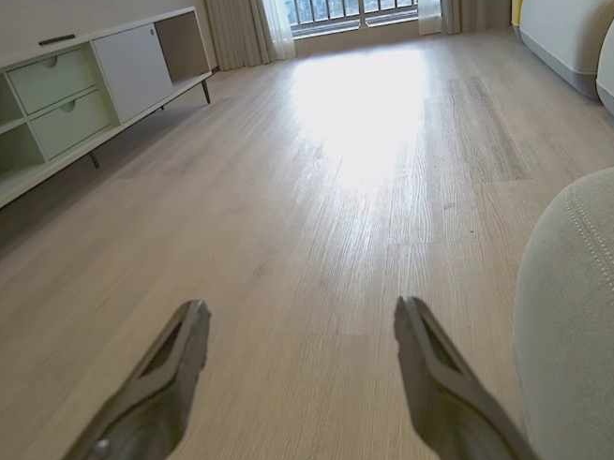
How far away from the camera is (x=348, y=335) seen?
2.664 feet

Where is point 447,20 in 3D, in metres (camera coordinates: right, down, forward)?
(0.943, -1.407, 3.166)

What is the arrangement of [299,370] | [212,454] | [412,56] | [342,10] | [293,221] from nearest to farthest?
[212,454] → [299,370] → [293,221] → [412,56] → [342,10]

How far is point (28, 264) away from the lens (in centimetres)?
128.6

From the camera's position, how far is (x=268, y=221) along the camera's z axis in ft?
4.103

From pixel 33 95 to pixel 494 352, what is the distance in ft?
4.795

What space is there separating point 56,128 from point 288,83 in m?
1.466

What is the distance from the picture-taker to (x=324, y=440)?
2.091 ft

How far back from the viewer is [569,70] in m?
1.598

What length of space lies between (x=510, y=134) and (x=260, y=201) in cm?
80.5

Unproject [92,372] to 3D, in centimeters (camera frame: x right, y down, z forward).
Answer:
(-39.9, 26.6, 85.3)

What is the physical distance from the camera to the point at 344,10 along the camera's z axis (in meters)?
3.410

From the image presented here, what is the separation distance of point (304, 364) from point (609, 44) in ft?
4.202

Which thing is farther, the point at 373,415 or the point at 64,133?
the point at 64,133

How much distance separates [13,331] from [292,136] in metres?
1.188

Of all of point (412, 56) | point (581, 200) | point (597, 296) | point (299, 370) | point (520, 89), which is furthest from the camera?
point (412, 56)

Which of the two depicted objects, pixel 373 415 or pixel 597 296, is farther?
pixel 373 415

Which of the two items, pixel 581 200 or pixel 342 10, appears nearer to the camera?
pixel 581 200

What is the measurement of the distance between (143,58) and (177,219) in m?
0.950

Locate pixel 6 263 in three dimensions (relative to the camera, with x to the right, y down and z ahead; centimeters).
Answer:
(-86.4, 9.8, 131.3)

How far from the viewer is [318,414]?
68.0 cm

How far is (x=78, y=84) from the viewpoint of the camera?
1.608 metres

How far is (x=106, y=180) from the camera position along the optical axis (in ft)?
5.913
